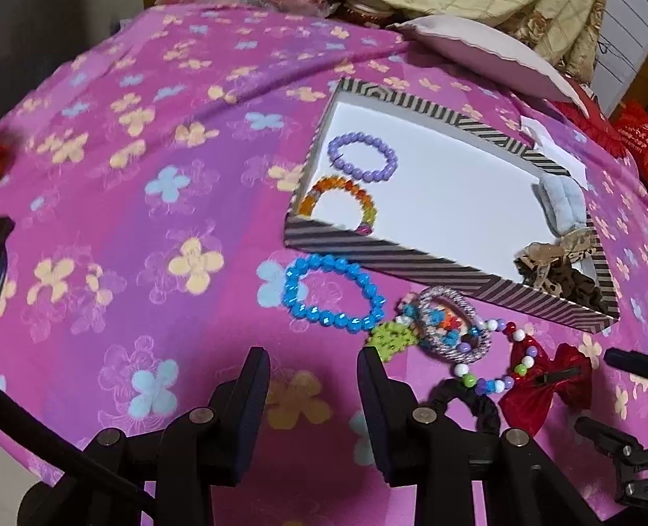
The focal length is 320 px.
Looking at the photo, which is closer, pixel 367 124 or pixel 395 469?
pixel 395 469

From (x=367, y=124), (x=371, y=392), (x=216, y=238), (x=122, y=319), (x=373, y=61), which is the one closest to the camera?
(x=371, y=392)

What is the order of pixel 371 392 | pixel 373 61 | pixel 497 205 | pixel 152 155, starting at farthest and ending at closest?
1. pixel 373 61
2. pixel 497 205
3. pixel 152 155
4. pixel 371 392

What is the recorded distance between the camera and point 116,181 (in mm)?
230

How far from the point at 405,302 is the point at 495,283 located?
71 mm

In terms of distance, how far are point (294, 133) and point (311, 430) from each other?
26.9 cm

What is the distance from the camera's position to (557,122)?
1.593 feet

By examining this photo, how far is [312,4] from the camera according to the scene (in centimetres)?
62.7

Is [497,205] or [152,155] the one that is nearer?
[152,155]

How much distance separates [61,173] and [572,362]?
0.502m

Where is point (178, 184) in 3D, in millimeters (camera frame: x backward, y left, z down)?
(-241, 122, -67)

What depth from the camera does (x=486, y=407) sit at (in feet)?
0.567

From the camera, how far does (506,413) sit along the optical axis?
18.2 cm

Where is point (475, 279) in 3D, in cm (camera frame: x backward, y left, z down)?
(-20.6, -10.8, 1.1)

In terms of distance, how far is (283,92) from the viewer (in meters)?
0.344

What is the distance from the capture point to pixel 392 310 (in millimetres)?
215

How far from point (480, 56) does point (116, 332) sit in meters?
0.671

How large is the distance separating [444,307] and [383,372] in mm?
135

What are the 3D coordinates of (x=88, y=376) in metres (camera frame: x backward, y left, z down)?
(-0.149, 0.149, 0.071)

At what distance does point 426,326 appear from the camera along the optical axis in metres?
0.185

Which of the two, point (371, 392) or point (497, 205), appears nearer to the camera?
point (371, 392)

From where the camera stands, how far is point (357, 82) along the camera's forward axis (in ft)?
1.052

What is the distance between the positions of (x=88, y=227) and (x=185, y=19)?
21.54 inches
